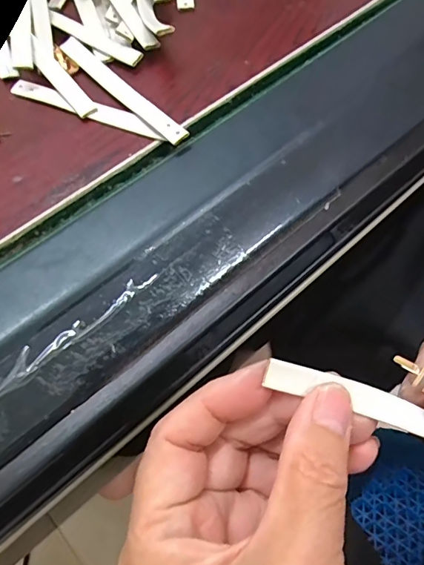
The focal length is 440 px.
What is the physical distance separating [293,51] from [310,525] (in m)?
0.230

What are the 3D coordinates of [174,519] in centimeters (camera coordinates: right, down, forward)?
(-1.2, 7.6, 14.1)

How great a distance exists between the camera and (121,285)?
0.187 meters

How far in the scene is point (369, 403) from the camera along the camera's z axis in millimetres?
155

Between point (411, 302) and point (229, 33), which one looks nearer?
point (229, 33)

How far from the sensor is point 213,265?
0.643ft

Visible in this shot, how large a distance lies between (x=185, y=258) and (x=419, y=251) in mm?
200

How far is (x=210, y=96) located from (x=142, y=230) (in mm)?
85

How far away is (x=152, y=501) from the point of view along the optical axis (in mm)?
145

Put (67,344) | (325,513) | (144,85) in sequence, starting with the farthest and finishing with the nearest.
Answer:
(144,85) > (67,344) > (325,513)

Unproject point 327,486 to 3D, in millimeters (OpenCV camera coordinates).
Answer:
(34, 60, 131)

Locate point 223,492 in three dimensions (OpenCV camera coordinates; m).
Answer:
(0.004, 0.077, 0.162)

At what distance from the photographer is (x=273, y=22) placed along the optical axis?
0.835ft

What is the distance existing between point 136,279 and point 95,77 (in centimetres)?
11.9

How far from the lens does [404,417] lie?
15.5 cm

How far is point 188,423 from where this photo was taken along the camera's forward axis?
155 millimetres

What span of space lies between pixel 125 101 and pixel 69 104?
0.029 meters

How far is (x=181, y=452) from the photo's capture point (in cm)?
15.2

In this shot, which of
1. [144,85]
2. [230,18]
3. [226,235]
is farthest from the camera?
[230,18]

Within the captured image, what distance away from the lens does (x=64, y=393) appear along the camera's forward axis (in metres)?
0.173

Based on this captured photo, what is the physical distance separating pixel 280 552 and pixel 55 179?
0.177 metres

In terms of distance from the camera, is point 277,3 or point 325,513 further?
point 277,3

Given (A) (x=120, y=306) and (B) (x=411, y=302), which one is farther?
(B) (x=411, y=302)
